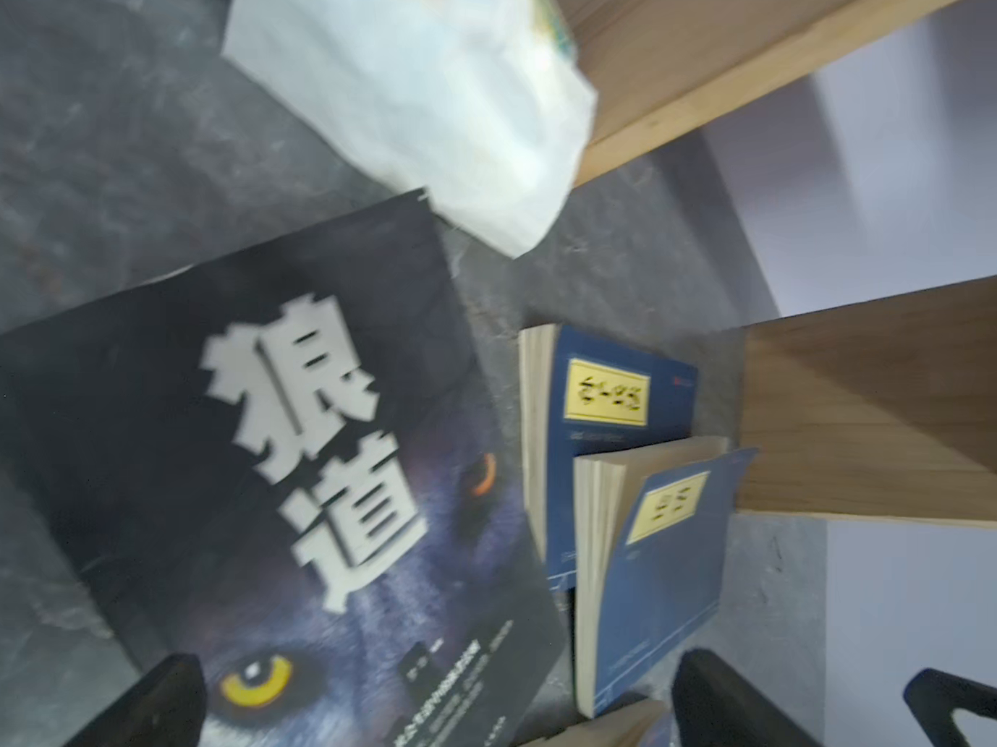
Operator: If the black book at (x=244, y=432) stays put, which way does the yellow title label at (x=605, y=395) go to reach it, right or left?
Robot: Left
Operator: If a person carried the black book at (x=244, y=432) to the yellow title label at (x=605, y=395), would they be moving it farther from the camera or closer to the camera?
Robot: Farther
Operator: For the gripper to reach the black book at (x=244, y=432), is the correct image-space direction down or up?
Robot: Up
